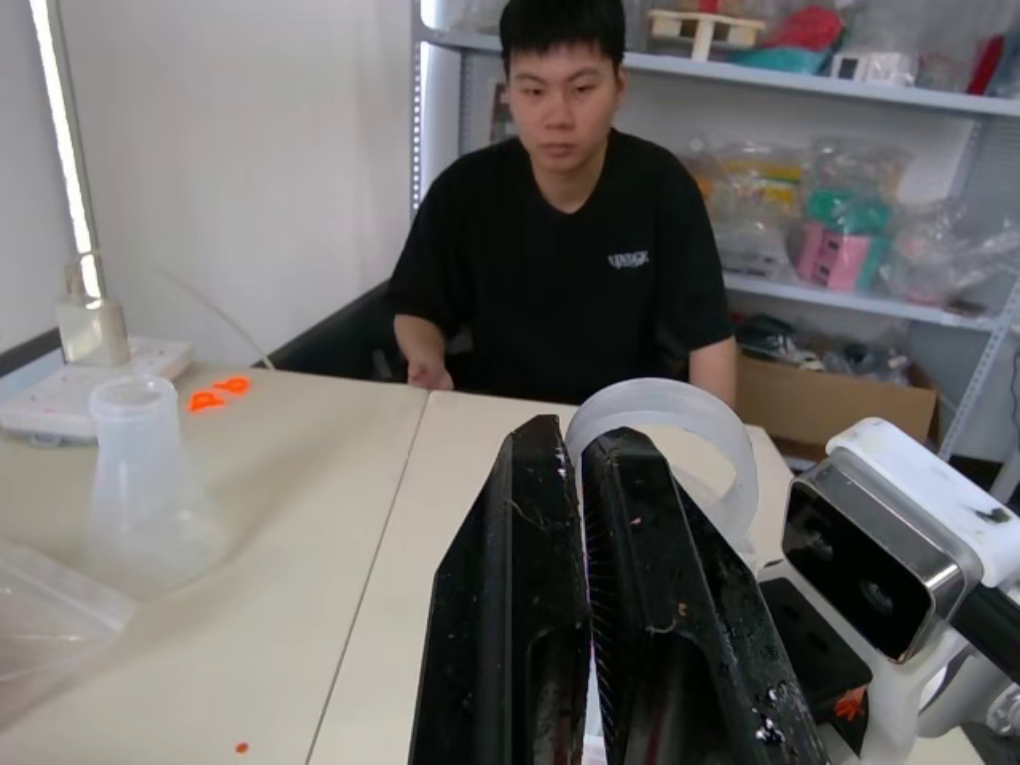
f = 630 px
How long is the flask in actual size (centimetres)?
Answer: 14.2
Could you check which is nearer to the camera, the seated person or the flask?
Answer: flask
